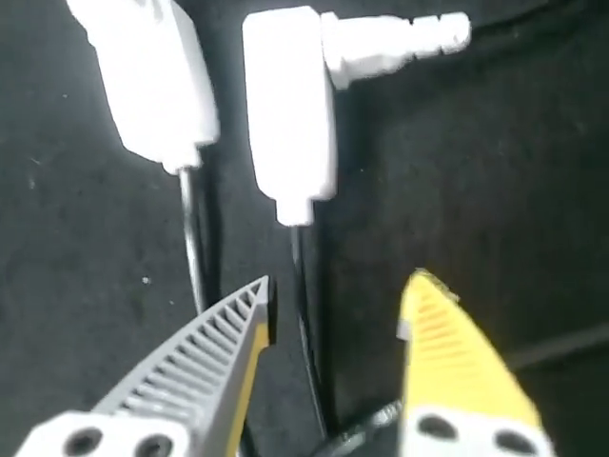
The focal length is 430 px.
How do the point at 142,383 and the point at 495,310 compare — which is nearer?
the point at 142,383

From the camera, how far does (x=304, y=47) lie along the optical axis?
0.368 feet

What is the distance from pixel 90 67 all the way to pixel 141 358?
110mm

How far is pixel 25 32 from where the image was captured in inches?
6.92

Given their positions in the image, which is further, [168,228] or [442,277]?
[168,228]

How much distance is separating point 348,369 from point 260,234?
0.050m

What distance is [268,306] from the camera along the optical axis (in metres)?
0.113

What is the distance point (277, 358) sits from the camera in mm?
138

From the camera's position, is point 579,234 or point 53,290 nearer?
point 579,234

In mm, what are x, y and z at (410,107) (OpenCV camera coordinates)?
(35, -35, 131)

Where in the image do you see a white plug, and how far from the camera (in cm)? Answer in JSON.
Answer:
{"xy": [389, 43], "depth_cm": 11.2}

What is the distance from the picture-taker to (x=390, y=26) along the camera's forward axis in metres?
0.111

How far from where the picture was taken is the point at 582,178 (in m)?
0.118

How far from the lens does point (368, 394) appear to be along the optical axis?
13.0 cm

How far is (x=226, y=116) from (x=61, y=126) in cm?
7.0

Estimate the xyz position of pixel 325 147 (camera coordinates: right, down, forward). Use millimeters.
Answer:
(9, -20, 116)

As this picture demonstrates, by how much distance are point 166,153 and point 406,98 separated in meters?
0.077

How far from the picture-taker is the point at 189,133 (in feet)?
0.445
